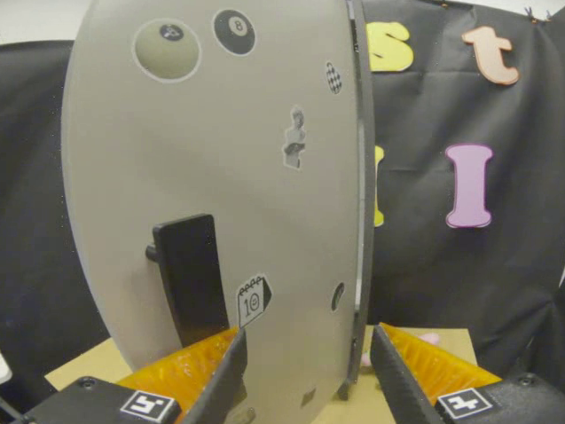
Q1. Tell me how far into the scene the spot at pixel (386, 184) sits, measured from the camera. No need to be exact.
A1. approx. 0.91 meters

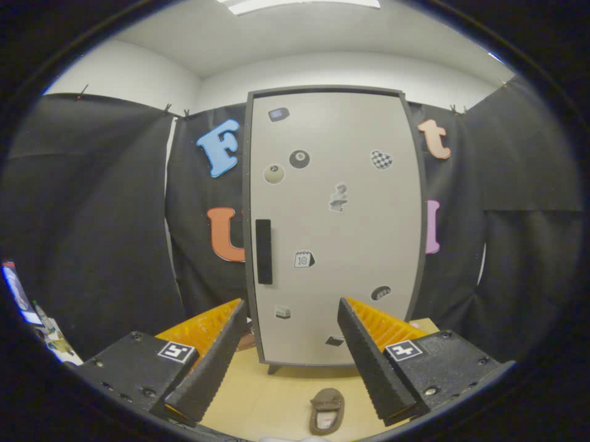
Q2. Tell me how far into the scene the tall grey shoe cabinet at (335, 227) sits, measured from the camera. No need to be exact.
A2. approx. 0.38 meters

